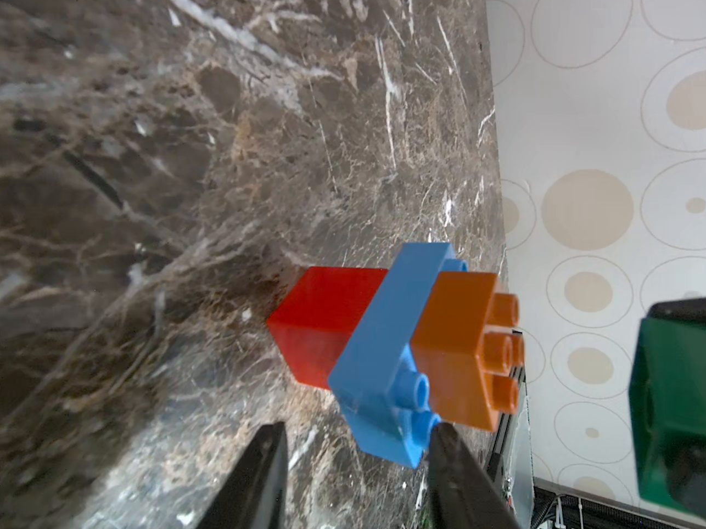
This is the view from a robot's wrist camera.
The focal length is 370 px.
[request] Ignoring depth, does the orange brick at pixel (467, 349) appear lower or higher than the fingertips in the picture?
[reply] higher
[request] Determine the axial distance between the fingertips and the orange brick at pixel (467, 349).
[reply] 1 centimetre
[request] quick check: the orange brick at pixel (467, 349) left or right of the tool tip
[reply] right
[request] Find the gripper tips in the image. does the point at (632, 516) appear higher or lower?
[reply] lower
